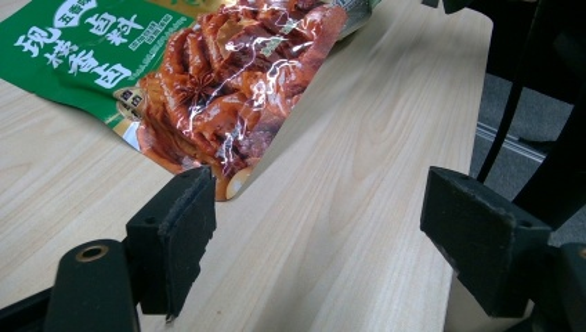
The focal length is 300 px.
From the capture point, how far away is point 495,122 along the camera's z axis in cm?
127.0

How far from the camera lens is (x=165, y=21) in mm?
215

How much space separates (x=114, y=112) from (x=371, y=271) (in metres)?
0.183

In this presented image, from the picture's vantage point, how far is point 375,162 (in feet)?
0.674

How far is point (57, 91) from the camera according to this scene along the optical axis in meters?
0.201

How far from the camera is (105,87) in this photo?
0.639ft

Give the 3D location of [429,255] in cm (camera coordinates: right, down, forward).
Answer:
(7.7, 5.1, 16.7)

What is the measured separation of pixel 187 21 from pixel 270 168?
0.123 metres

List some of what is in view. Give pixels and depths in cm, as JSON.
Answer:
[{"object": "green packet", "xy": [208, 90], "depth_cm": 19.2}]

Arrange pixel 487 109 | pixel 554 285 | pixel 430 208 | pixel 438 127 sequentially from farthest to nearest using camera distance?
1. pixel 487 109
2. pixel 438 127
3. pixel 430 208
4. pixel 554 285

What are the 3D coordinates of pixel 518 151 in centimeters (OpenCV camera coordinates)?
(90.1, -5.5, 117.5)

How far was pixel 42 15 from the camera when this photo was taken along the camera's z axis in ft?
0.755

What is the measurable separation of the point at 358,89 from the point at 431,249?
0.143m

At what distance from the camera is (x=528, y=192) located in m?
0.388

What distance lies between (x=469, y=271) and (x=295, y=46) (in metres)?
0.176

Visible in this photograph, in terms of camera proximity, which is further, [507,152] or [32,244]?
[507,152]

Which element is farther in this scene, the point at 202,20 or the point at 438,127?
the point at 438,127

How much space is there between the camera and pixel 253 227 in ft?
0.540
